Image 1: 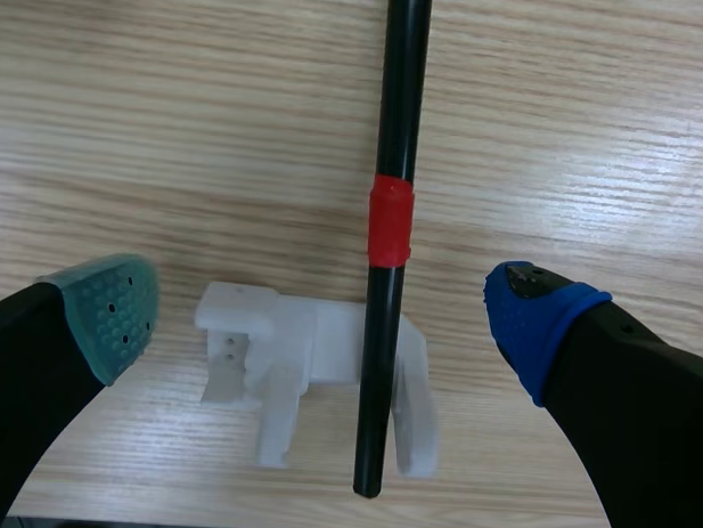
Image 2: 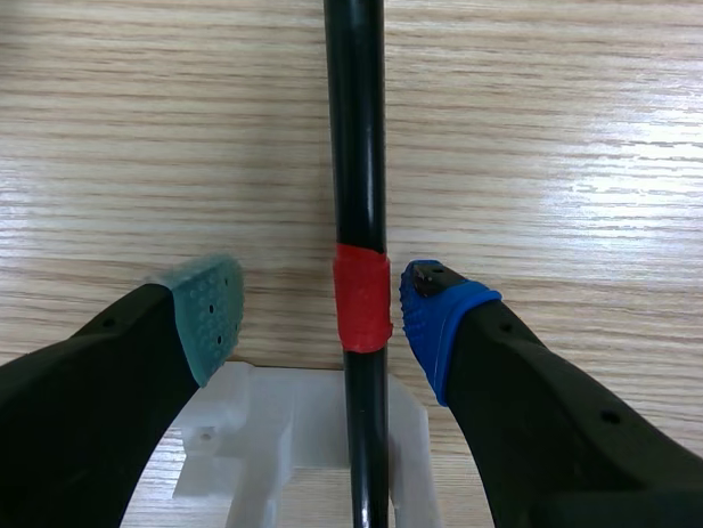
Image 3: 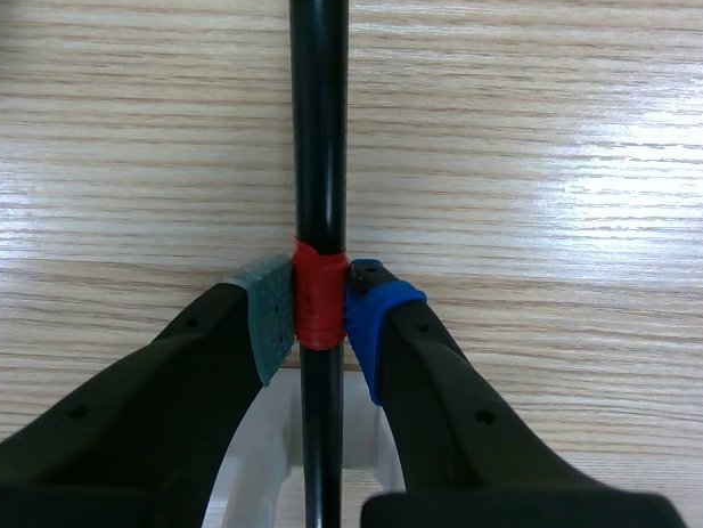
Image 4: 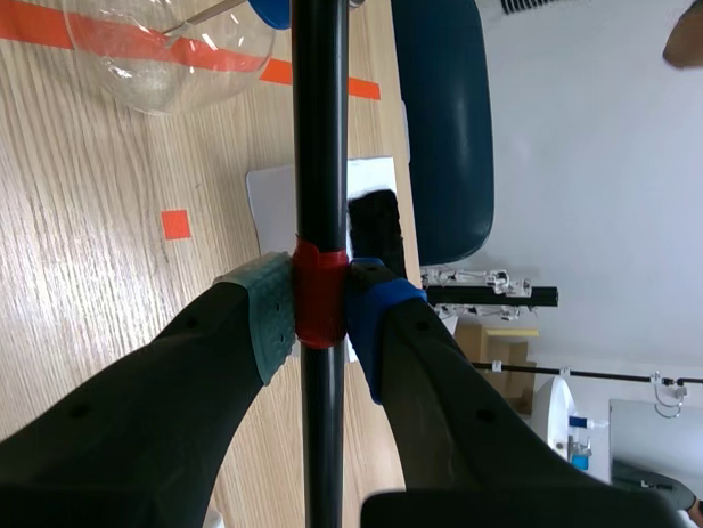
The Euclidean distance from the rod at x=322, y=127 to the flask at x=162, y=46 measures 10.1 inches.
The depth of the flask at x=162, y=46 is 11.6 inches.
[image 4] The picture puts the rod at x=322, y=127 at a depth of 3.8 inches.
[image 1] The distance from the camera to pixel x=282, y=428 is 5.7 inches.
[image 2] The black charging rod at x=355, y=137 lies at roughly 3.0 inches from the camera.
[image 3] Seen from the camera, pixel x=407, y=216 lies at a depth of 5.2 inches.
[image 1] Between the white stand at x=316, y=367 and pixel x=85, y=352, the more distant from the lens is the white stand at x=316, y=367.
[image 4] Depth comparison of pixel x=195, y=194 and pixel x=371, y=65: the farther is pixel x=371, y=65.
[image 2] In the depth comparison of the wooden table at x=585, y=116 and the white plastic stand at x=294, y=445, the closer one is the wooden table.
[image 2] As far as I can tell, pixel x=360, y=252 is 4.2 inches from the camera.
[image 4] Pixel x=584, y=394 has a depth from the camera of 90.2 inches.
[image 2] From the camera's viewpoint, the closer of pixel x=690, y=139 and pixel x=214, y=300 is pixel x=214, y=300.
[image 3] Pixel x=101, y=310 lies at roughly 5.9 inches from the camera.
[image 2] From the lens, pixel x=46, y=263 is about 5.6 inches away.
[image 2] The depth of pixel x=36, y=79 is 4.5 inches.
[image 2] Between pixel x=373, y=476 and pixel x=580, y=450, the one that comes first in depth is pixel x=580, y=450.
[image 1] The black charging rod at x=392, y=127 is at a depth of 5.1 inches.
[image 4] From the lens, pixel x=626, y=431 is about 87.5 inches away.
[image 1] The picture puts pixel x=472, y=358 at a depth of 8.1 inches.
